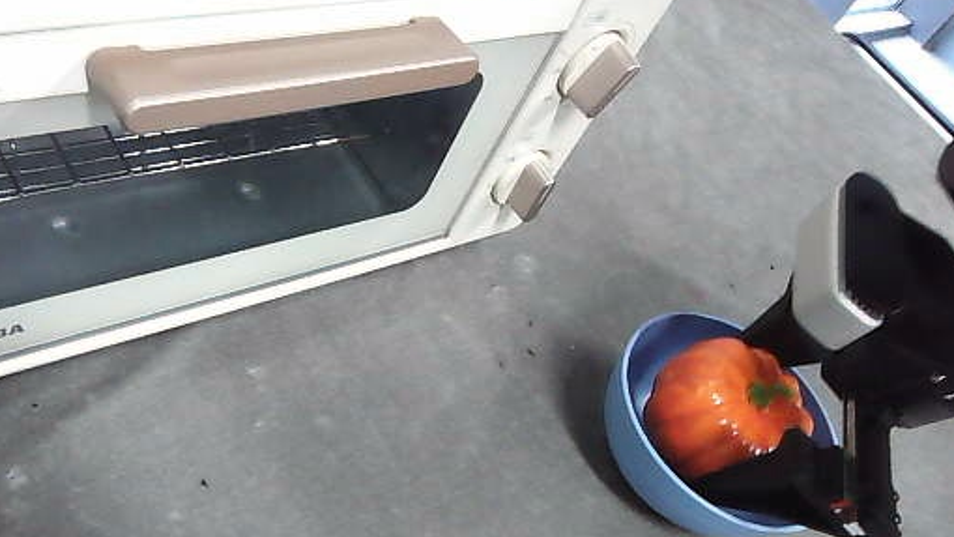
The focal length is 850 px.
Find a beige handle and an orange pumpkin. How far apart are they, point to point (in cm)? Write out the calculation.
Beige handle: at (232, 81), depth ≈ 25.8 cm
Orange pumpkin: at (722, 406), depth ≈ 43.2 cm
Offset across the image ≈ 23.8 cm
Depth offset = 43.2 - 25.8 = 17.4 cm
Total distance = √(offset across the image² + depth offset²) = √(23.8² + 17.4²) = 29.5 cm
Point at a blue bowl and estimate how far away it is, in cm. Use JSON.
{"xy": [668, 333], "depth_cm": 49.1}
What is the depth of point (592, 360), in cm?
52.8
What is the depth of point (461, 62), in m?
0.304
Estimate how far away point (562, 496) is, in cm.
46.5
